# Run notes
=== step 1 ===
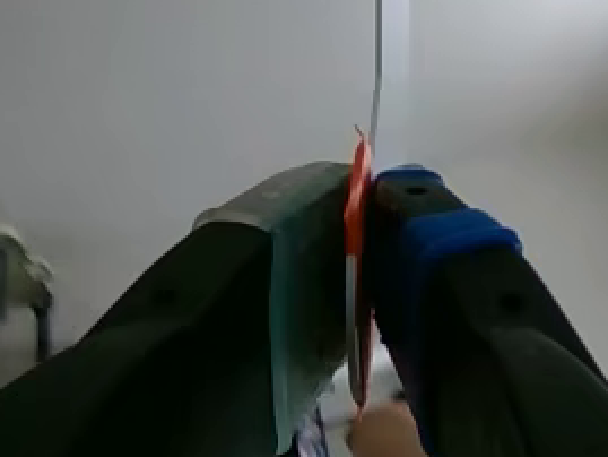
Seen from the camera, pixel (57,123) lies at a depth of 1.81 metres.
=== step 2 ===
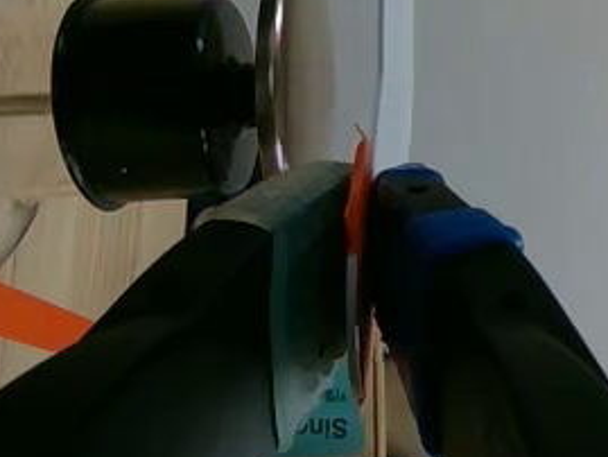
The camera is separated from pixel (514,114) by 0.98 metres.
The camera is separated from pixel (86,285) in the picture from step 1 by 2.49 metres.
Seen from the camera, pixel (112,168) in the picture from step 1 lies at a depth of 2.03 metres.
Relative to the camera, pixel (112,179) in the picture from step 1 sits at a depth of 2.08 metres.
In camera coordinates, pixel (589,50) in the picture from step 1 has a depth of 2.01 metres.
